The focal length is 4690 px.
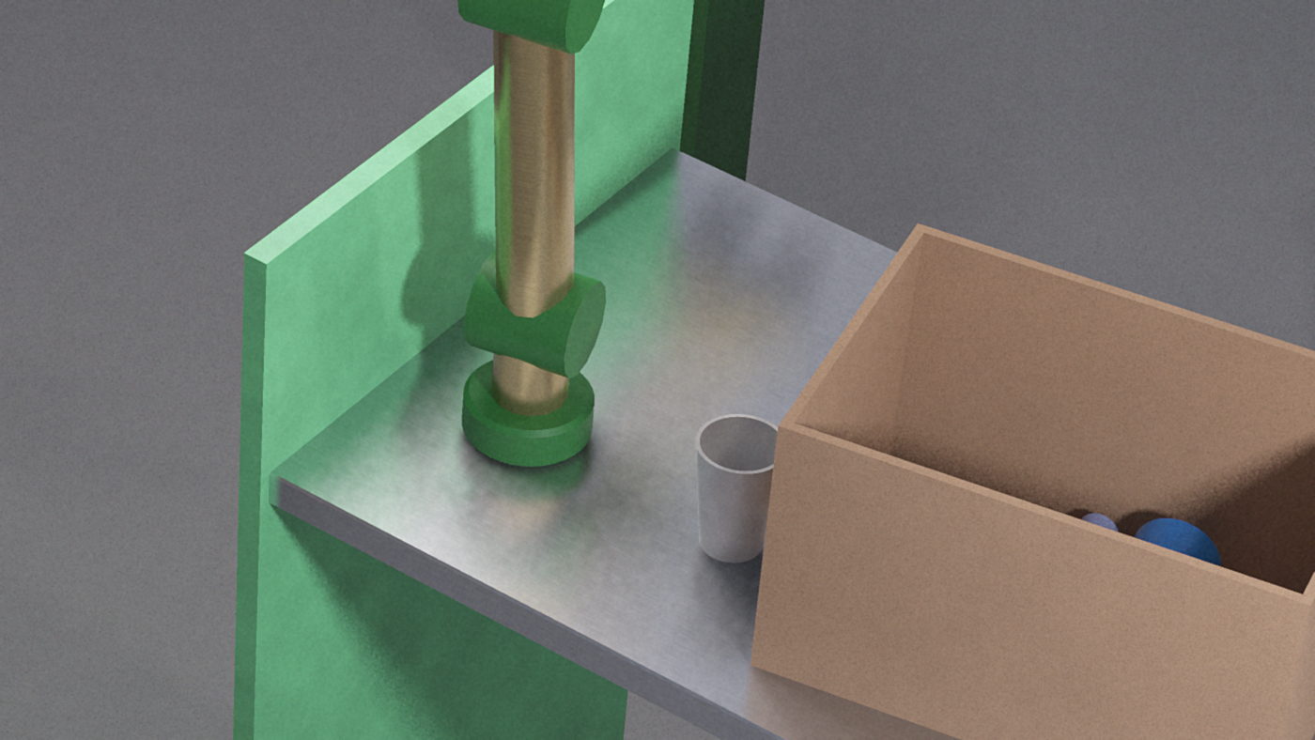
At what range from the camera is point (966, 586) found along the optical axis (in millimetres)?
3190

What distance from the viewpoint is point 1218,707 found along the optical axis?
315.8cm

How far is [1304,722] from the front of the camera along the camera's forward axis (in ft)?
10.605

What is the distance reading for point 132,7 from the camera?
216.80 inches

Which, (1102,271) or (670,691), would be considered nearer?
(670,691)

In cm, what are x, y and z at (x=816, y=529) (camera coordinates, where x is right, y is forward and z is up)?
(10.9, 321.7, -10.9)

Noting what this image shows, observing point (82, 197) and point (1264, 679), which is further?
point (82, 197)

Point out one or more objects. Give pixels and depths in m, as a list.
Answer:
- cup (734, 485): 3.343 m

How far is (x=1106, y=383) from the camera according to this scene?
132.64 inches

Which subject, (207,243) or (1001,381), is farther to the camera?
(207,243)

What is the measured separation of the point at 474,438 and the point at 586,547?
13.4 centimetres

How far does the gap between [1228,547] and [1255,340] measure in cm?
18.9

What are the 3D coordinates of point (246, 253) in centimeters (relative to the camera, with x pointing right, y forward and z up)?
(-29.0, 331.6, 8.3)

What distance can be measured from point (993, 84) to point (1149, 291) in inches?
16.22

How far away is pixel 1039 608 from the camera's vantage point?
10.413ft

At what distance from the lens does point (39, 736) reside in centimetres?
454.0

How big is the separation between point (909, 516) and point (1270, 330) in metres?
2.077

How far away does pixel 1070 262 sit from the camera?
525.5 cm
